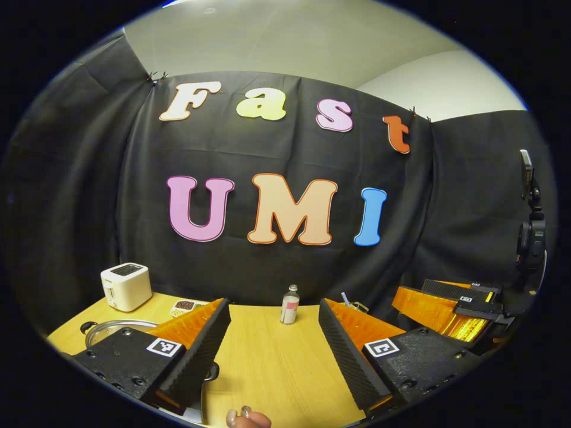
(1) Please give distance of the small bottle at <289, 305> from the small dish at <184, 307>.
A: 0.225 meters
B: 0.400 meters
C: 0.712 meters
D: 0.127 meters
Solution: B
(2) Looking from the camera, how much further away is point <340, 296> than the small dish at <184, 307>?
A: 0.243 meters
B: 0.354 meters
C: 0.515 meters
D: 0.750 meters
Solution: A
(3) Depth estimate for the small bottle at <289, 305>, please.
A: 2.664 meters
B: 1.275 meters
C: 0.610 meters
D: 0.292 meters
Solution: C
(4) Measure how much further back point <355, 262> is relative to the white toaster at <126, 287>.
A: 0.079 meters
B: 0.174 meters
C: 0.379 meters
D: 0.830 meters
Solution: C
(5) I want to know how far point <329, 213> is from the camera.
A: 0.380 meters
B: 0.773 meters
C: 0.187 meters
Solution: B
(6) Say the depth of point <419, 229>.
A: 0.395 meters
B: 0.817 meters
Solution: B
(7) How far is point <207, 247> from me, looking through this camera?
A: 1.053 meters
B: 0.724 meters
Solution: B
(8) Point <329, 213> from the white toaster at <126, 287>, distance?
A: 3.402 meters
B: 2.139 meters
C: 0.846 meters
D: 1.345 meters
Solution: C
